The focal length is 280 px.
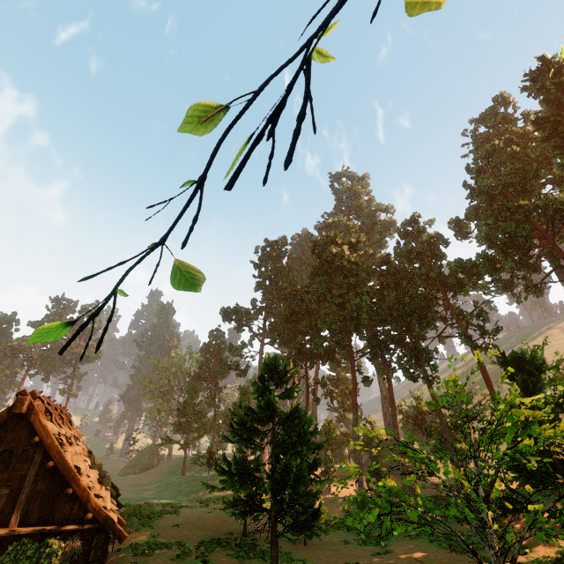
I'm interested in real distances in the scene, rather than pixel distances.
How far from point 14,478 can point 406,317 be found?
29.7 meters

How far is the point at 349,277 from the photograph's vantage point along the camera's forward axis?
33.7m

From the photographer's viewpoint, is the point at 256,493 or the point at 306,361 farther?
the point at 306,361

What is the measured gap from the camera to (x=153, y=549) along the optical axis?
1703 cm

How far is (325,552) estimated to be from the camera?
1667cm

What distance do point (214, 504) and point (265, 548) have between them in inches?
518

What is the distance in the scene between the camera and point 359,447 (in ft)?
20.2

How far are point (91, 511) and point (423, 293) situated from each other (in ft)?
104

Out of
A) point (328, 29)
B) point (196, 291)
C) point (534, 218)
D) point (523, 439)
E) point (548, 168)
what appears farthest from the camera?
point (548, 168)

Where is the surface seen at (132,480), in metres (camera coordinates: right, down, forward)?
(-24.03, 31.98, 45.38)

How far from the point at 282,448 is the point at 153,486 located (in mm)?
41158

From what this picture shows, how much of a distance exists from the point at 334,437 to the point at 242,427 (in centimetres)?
3526

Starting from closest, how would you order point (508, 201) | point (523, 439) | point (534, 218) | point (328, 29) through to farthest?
point (328, 29) → point (523, 439) → point (508, 201) → point (534, 218)

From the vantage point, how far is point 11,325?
219 feet

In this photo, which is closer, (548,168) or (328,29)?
(328,29)

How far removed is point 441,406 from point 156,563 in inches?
711

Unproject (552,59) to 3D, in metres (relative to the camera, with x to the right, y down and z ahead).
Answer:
(23.65, -19.48, 24.69)

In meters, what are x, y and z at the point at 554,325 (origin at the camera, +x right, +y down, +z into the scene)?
(66.01, 10.56, 68.25)

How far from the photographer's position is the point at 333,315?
34.5 m

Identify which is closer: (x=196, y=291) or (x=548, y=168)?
(x=196, y=291)

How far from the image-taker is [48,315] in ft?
222

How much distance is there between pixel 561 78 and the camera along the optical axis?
75.8 feet

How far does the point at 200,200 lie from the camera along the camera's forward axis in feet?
7.01
